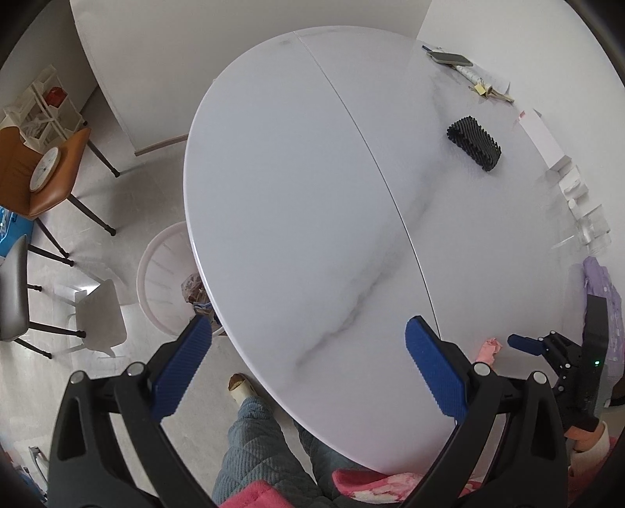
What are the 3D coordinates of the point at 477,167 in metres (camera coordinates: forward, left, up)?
(0.331, -0.304, 0.155)

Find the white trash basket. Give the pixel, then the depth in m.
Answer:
(164, 274), 0.519 m

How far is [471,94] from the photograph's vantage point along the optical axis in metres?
0.456

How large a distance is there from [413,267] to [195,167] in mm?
291

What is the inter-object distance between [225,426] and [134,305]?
686 mm

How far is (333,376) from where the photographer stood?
0.681ft

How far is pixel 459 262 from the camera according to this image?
0.263 meters

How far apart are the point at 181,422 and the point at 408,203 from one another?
1160 millimetres

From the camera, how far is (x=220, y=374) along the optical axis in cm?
85.6

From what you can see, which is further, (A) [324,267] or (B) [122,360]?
(B) [122,360]

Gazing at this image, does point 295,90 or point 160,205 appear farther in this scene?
point 160,205

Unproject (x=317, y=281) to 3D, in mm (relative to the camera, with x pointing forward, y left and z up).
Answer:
(237, -9, -27)

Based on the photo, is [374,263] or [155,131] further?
[155,131]

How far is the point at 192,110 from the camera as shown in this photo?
1.041 m

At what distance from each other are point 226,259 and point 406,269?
19.3 centimetres

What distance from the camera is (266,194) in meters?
0.264

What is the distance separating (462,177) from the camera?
0.314 m

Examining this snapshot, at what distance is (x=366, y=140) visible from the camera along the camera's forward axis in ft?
1.020
